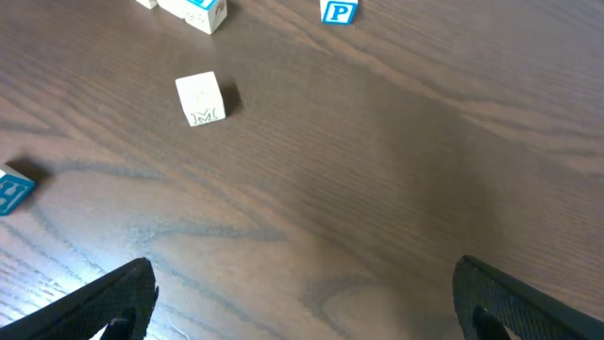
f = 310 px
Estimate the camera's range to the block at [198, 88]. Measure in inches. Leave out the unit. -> 9.4
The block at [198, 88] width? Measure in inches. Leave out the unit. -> 1.2
